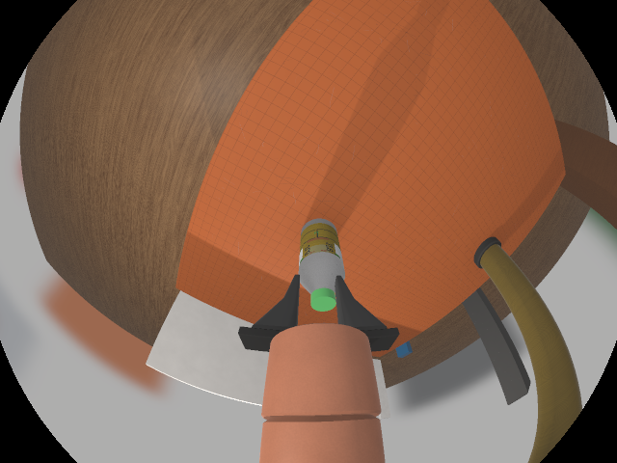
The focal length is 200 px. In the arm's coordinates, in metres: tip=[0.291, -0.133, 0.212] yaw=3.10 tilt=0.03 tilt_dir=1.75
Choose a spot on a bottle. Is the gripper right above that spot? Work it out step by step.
Bottle: pixel (320, 262)
Where the gripper would land: (313, 193)
Gap right in the image ≈ 0.009 m
Gap up in the image ≈ -0.046 m
Image right, in the arm's axes = (cos(yaw), sin(yaw)) = (cos(3.10), sin(3.10)) = (-0.999, 0.042)
Image up, in the arm's axes = (-sin(yaw), cos(yaw)) = (-0.042, -0.999)
Move = gap right * image right + gap up * image up = 0.009 * (-0.999, 0.042) + (-0.046) * (-0.042, -0.999) = (-0.007, 0.046) m
Goal = tip + move = (0.291, -0.133) + (-0.007, 0.046) = (0.284, -0.087) m
Distance to move = sqrt((-0.007)^2 + 0.046^2) = 0.047 m
Lined up (within 0.02 m)? 0.047 >= 0.02, so no
